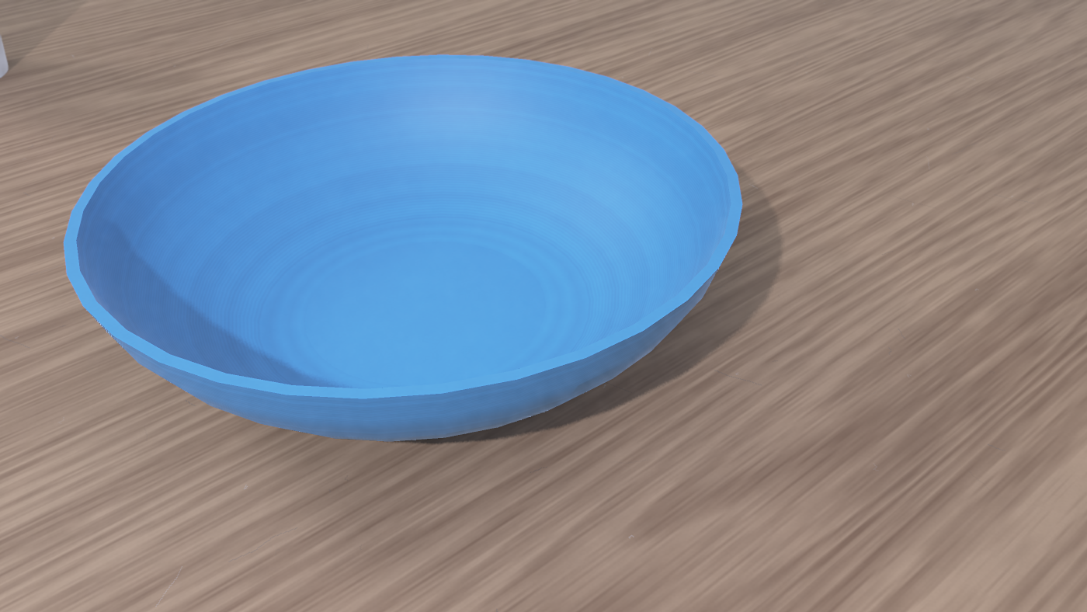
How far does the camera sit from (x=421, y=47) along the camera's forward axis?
46.7 centimetres

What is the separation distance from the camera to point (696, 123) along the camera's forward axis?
0.286 metres

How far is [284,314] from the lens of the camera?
284mm

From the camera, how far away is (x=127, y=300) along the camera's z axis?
245 millimetres

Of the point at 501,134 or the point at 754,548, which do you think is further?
the point at 501,134

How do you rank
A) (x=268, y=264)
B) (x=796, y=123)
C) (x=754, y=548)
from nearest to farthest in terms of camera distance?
(x=754, y=548)
(x=268, y=264)
(x=796, y=123)

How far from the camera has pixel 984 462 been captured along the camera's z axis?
23.8 centimetres

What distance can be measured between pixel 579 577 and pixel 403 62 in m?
0.198

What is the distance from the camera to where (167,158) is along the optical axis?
0.289 meters

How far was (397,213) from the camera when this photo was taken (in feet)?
1.068

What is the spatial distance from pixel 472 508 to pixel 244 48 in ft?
1.077

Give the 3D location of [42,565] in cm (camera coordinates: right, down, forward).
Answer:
(-11.5, 6.0, 21.5)

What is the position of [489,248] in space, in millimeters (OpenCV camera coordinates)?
(-18, -19, 313)

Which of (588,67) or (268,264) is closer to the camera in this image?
(268,264)

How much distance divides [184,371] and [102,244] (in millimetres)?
77

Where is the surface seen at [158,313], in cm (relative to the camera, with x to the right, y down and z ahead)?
(-10.4, 0.2, 25.3)

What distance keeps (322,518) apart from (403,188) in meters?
0.140

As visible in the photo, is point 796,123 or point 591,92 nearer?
point 591,92

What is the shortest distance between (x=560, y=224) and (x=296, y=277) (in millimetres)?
88

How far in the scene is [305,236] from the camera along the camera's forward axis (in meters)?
0.312

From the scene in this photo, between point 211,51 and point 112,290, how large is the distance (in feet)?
0.861

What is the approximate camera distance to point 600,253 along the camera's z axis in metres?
0.299

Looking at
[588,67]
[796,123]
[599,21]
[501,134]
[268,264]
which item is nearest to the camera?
[268,264]
